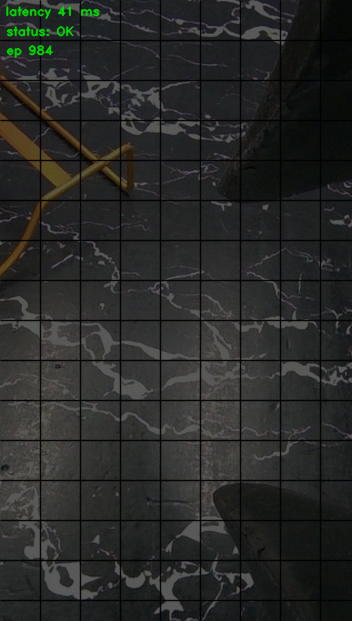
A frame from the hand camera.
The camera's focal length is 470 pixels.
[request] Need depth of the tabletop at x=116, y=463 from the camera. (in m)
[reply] 0.256
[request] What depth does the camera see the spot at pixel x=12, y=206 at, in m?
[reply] 0.322
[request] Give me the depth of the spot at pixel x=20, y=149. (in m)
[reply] 0.285
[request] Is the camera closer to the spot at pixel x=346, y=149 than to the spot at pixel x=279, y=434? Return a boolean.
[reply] true
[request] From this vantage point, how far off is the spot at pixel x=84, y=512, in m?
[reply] 0.241
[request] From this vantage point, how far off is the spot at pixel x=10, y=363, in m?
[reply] 0.271
